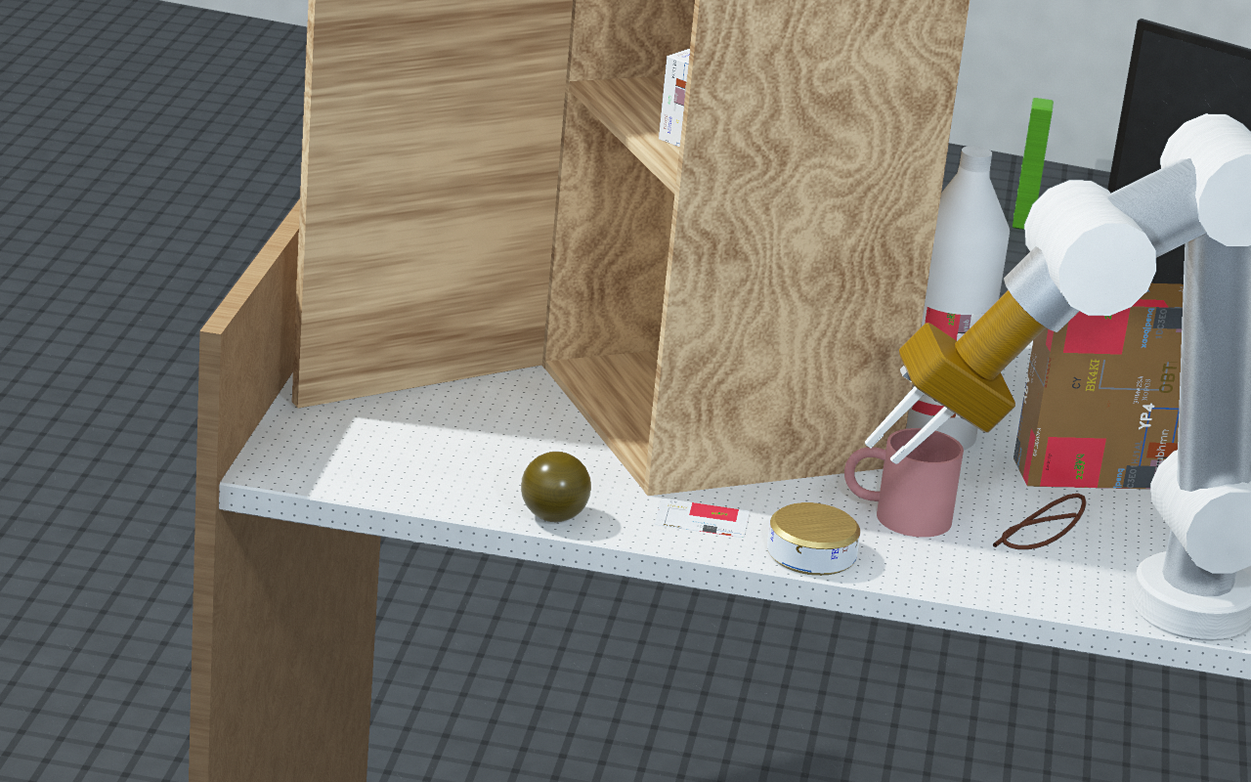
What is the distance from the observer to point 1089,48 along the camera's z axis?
6.192 meters

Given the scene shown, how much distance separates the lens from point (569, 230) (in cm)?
291.4

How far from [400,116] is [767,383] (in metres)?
0.440

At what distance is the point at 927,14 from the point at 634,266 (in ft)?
1.594

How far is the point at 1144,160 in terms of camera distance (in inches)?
117.54

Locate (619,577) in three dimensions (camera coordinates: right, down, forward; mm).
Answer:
(-10, 295, 4494)

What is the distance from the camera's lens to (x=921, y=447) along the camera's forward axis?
275.8cm

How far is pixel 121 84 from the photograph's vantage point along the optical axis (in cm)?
623.4

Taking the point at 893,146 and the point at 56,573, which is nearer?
the point at 893,146

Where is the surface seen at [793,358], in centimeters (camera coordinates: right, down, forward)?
(16.2, -3.2, 274.0)

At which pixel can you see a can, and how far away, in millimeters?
(813, 539), 2626 millimeters

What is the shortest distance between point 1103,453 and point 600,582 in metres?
1.742

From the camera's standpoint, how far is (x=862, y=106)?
8.664ft

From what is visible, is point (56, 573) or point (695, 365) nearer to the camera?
point (695, 365)

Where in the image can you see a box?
(1103, 397)

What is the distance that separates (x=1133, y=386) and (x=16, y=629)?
201.3cm

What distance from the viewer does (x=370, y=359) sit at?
286.2 centimetres

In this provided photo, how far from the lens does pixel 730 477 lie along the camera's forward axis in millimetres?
2775

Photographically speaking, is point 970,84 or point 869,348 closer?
point 869,348
